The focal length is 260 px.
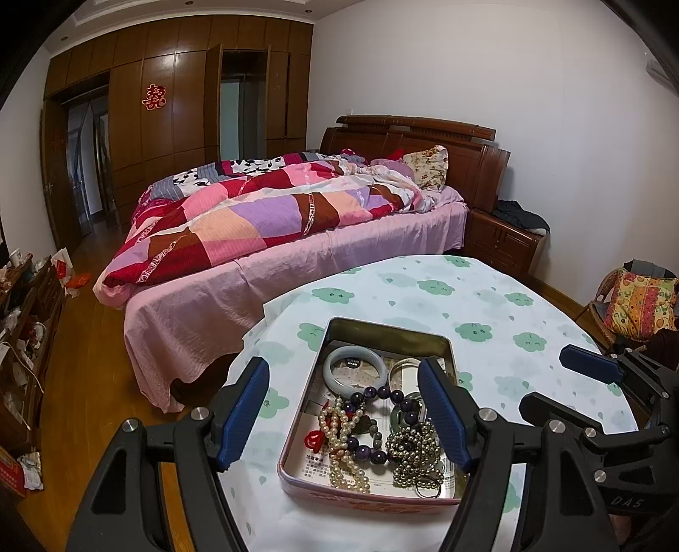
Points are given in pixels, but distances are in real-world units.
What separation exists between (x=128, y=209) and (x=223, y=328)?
2.671m

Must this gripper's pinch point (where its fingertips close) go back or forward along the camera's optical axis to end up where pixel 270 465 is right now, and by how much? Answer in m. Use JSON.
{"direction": "forward", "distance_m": 0.060}

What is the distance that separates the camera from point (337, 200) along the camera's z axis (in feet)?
3.629

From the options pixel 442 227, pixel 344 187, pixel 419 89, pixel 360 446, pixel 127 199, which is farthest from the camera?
pixel 127 199

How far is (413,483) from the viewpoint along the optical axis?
18.0cm

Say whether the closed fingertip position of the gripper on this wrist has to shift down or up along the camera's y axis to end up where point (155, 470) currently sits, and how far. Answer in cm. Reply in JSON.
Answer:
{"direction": "down", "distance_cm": 2.7}

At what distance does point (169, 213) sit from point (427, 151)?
1722 mm

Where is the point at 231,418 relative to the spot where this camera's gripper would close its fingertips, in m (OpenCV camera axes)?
(-0.036, 0.006, -0.058)

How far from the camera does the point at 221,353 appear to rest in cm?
81.5

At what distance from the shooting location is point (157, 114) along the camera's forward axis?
1801 mm

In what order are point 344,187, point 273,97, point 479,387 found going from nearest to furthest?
point 479,387
point 344,187
point 273,97

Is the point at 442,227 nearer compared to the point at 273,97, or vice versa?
the point at 442,227

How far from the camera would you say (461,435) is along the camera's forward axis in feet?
0.214

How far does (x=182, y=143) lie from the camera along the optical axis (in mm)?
2212

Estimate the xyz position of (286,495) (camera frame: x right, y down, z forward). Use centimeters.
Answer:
(-4.7, 17.0, 16.7)

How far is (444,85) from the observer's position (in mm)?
1545

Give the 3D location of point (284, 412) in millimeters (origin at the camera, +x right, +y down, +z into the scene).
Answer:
(-59, 122, 241)

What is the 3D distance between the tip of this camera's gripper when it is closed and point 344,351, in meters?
0.176

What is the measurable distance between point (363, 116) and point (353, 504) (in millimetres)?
2833

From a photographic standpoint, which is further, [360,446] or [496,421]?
[360,446]

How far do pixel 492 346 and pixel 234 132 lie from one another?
4.145 metres

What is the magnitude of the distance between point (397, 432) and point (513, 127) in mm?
2093

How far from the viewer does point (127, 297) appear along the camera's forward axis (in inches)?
23.83

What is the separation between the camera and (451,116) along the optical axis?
164.8 cm

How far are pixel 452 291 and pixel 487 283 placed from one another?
100 mm

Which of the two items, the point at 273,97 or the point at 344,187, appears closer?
the point at 344,187

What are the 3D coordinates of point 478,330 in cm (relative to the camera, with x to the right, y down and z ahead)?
(21.1, 5.9, 36.6)
